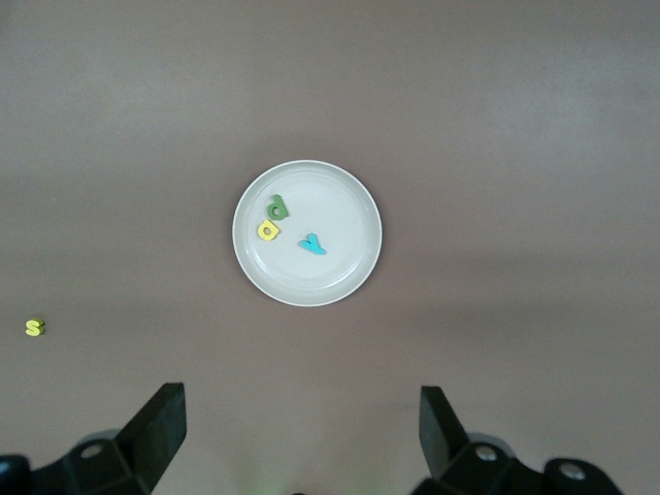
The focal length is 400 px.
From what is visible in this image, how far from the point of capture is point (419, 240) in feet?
1.824

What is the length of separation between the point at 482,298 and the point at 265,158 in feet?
1.190

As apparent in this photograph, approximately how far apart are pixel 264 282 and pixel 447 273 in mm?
257

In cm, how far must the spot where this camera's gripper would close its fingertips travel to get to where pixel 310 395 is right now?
47.3

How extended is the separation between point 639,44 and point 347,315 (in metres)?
0.517

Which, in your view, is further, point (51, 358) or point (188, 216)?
point (51, 358)

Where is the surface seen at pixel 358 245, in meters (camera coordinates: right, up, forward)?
(0.035, 0.004, 0.549)

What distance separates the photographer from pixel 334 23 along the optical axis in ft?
1.630

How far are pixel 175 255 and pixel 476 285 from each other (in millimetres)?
429

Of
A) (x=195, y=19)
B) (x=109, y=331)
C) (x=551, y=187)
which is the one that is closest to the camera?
(x=195, y=19)

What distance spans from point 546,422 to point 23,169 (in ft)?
2.772

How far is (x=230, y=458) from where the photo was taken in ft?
2.071

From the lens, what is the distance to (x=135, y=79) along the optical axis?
0.511m

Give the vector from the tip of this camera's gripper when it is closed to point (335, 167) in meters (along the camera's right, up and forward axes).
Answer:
(0.015, 0.163, 0.344)

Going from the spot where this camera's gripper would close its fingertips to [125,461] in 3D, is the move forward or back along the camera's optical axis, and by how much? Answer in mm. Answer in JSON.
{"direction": "back", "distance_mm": 55}

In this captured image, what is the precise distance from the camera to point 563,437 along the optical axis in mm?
622

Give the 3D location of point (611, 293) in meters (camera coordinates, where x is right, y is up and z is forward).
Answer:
(0.403, -0.064, 0.572)

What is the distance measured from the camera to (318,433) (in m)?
0.621

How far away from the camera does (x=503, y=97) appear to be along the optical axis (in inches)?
20.31

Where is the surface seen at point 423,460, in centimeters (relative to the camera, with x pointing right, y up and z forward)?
(14.4, -33.6, 63.0)

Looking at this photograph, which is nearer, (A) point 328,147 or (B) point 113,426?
(A) point 328,147

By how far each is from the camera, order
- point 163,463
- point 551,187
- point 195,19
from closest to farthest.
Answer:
point 163,463
point 195,19
point 551,187

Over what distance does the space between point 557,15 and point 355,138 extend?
0.962 ft

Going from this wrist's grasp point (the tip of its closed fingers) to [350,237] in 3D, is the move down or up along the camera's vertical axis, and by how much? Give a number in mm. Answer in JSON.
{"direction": "up", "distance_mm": 75}

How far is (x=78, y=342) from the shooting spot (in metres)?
0.590

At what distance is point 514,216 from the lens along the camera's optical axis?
549 mm

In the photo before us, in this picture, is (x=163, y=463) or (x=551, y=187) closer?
(x=163, y=463)
